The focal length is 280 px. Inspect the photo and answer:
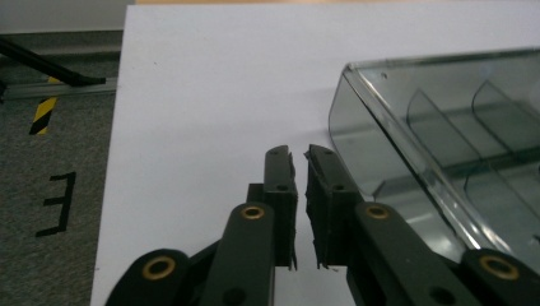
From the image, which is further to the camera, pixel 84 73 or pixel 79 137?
pixel 84 73

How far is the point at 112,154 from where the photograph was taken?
162mm

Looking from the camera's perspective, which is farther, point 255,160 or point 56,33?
point 56,33

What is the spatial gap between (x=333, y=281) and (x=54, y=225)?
0.816 meters

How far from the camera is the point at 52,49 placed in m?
1.078

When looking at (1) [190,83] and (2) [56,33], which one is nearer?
(1) [190,83]

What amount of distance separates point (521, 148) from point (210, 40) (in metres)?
0.260

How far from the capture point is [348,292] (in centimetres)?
12.6

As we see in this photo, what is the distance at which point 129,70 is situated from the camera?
0.700ft

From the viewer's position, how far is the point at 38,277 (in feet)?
2.019

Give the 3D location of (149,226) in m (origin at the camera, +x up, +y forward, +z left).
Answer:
(-0.036, 0.137, 0.060)

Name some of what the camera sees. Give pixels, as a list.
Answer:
- clear box (445, 158)

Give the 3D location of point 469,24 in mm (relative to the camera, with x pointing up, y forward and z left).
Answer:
(152, 326, -237)

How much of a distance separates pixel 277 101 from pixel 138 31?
0.151m

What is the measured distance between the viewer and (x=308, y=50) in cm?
25.6

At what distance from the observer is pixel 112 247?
0.129m

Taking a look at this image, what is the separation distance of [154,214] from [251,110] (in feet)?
0.313

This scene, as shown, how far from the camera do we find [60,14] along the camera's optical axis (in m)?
1.022
